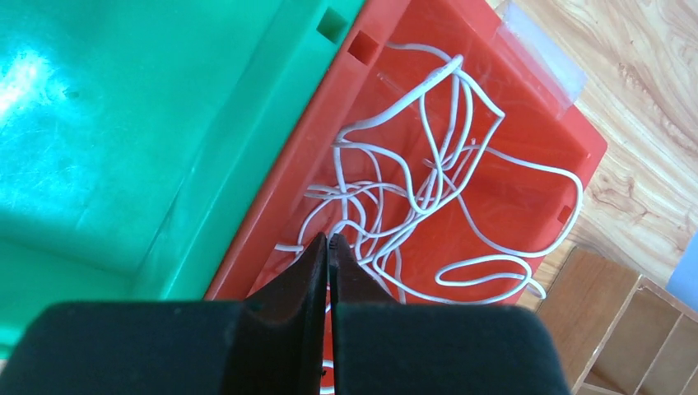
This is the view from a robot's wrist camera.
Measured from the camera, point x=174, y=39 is 5.5 inches away.
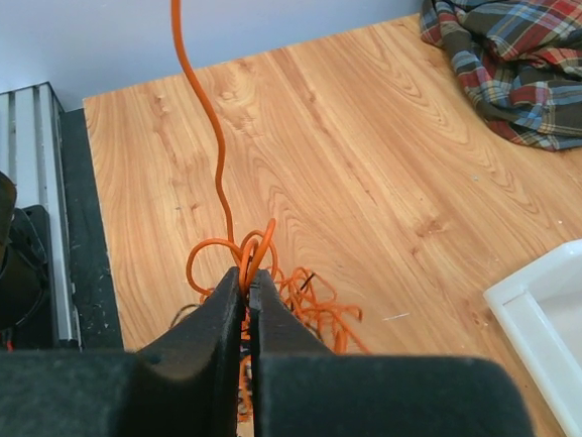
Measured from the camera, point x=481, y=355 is 13.1 inches away.
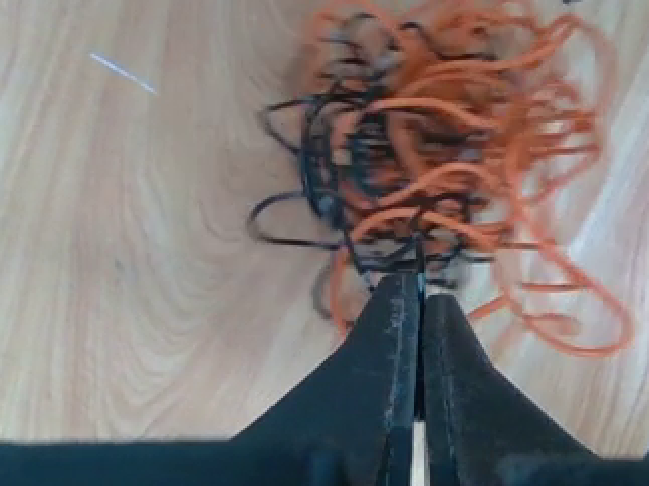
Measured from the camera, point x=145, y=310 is 11.7 inches away.
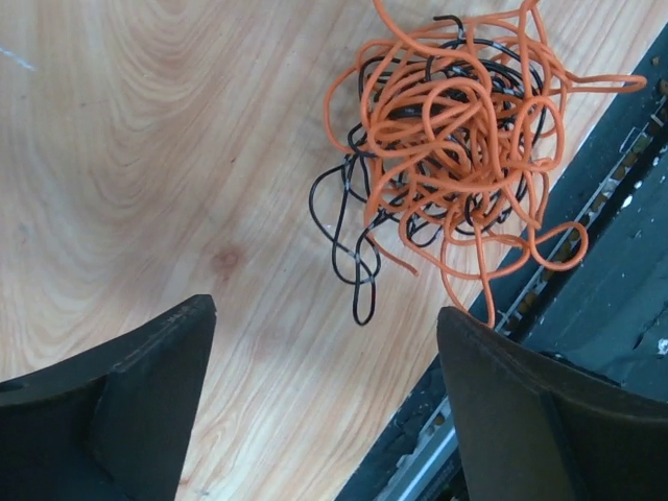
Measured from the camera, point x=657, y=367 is 10.0 inches away.
